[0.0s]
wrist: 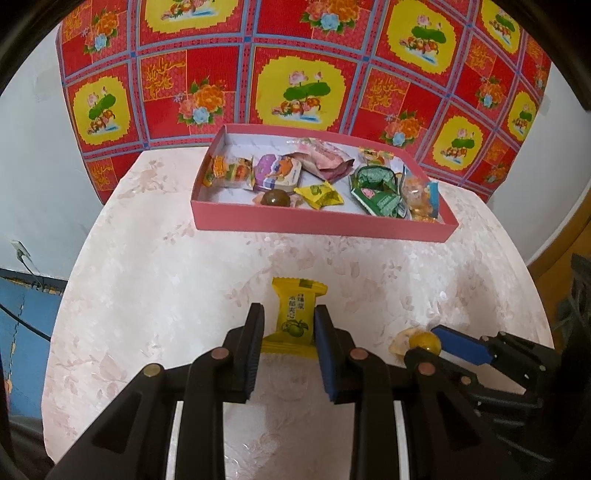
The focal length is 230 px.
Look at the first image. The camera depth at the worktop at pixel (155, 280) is 0.152 m.
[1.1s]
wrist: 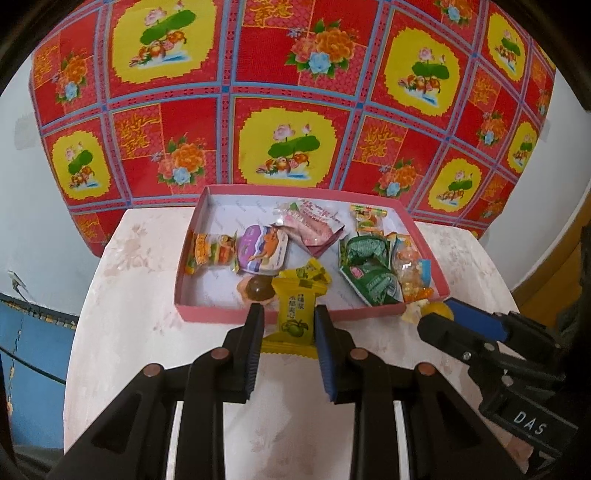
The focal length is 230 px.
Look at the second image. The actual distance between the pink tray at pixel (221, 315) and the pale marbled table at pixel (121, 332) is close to 0.103 m.
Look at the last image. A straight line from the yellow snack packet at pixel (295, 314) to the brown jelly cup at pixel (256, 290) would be 0.092 m long.
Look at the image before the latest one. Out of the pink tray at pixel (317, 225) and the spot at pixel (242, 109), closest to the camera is the pink tray at pixel (317, 225).
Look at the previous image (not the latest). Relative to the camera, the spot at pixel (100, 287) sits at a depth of 0.136 m.
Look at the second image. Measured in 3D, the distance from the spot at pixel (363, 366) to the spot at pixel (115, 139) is 0.317 m.
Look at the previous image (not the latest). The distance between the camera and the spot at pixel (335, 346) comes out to 0.083 m.
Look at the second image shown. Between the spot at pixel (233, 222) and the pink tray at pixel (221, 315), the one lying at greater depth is the spot at pixel (233, 222).
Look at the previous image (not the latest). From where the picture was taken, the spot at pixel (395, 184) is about 0.223 m away.
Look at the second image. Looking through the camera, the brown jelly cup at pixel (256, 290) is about 0.202 m away.
